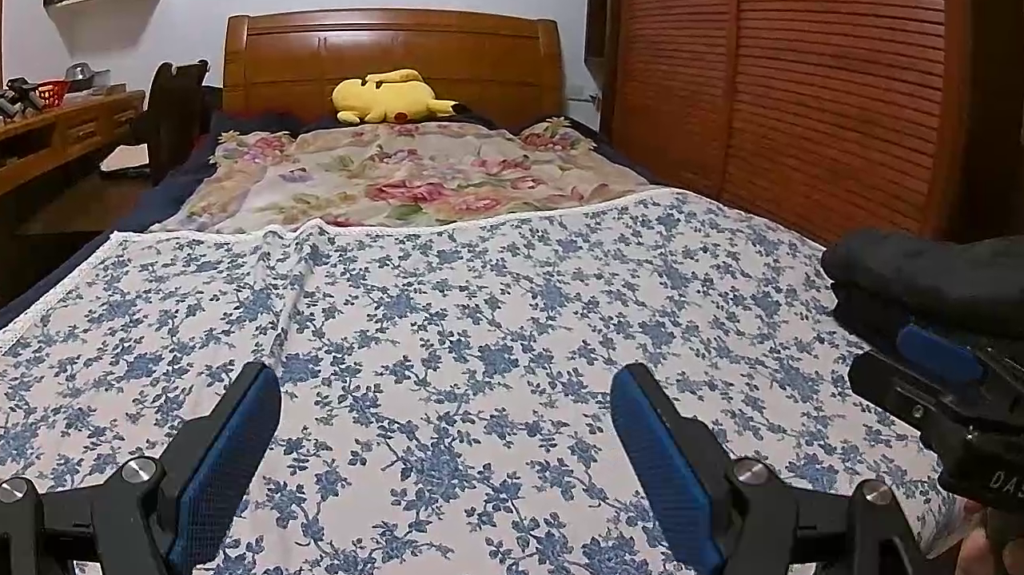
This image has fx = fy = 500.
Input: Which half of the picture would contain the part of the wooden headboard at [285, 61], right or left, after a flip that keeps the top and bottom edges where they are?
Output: right
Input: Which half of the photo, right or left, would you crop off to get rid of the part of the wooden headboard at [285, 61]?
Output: left
